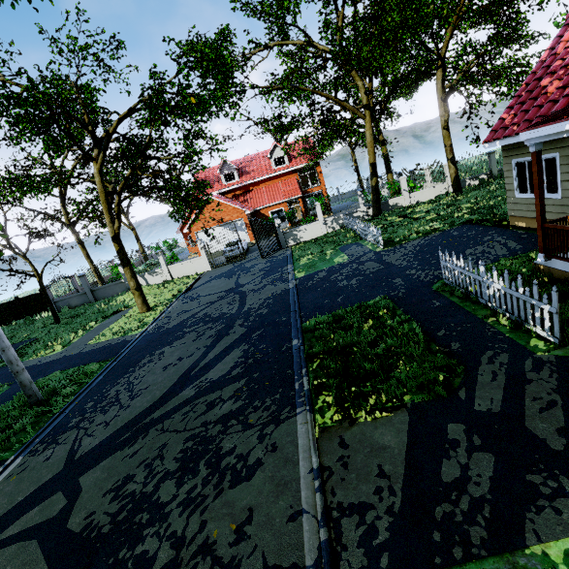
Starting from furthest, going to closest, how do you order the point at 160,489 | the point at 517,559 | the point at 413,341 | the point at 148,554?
the point at 413,341 → the point at 160,489 → the point at 148,554 → the point at 517,559

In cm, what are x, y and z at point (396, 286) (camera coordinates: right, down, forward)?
(364, 5, 996)

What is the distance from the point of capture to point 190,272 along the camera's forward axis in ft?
81.4

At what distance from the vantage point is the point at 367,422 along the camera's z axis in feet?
16.8

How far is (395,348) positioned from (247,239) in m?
26.4

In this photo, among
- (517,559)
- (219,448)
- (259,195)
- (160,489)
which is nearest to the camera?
(517,559)

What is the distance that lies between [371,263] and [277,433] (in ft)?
30.3

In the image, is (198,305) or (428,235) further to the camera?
(198,305)

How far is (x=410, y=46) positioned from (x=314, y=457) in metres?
24.2

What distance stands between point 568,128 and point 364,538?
7539mm

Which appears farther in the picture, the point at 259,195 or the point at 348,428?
the point at 259,195

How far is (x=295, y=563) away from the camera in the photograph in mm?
3592

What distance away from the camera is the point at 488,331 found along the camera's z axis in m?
6.34

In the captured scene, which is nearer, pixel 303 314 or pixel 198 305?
pixel 303 314

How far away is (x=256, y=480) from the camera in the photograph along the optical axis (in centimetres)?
479

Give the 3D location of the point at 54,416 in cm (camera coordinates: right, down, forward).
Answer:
(-635, 364, 872)

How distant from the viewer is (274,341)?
29.9 feet

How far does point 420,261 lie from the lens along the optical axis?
1146 centimetres

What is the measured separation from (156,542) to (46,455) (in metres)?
4.59

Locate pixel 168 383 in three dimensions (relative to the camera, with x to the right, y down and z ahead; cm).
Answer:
(-319, 271, 861)

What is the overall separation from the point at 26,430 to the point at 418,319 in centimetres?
1067

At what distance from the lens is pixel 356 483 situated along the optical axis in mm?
4233

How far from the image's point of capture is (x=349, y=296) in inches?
412
